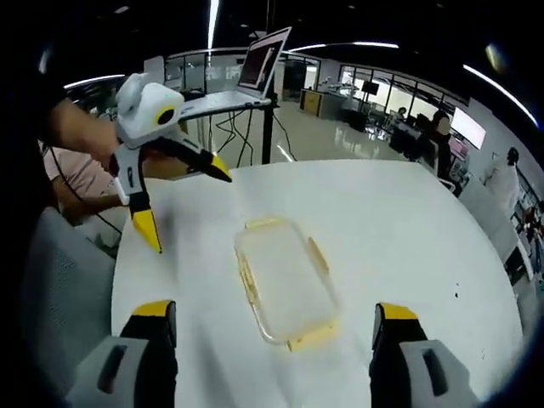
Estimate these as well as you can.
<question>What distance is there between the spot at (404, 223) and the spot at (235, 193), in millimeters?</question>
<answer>385</answer>
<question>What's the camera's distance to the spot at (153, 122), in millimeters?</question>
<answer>137</answer>
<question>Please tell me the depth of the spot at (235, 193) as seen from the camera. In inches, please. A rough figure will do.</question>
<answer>14</answer>
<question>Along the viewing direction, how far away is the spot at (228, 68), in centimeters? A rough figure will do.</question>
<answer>403</answer>
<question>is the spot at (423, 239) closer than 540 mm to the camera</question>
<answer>yes</answer>
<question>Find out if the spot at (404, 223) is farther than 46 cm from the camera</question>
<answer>no</answer>
